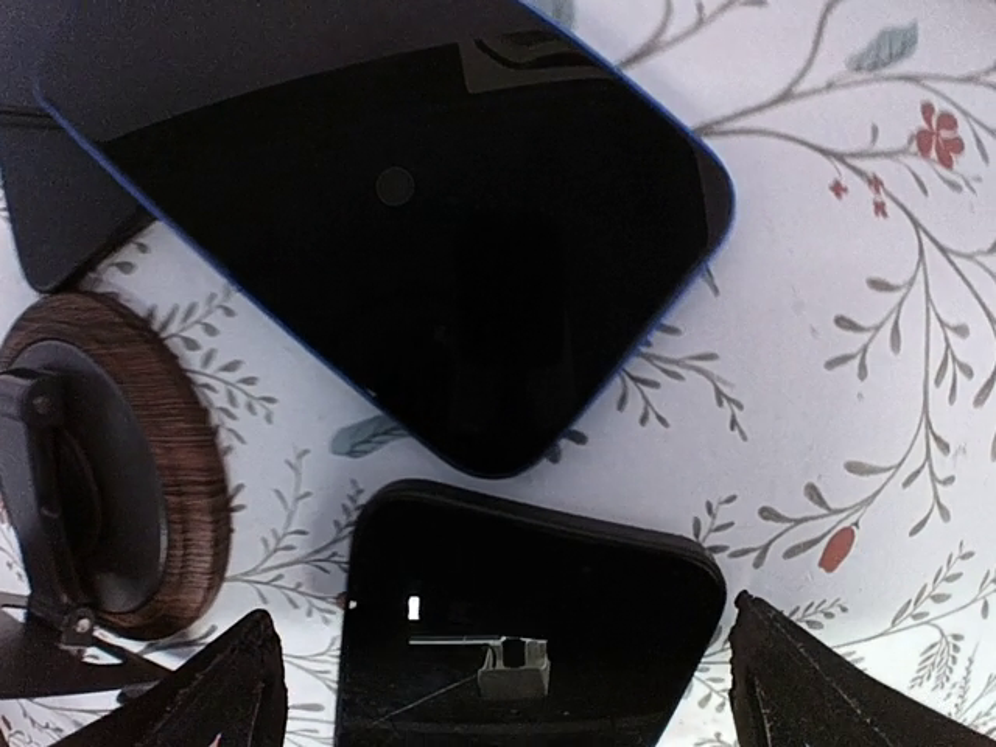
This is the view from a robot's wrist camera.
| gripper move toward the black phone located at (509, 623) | 0.001 m right / 0.001 m up / 0.004 m forward |
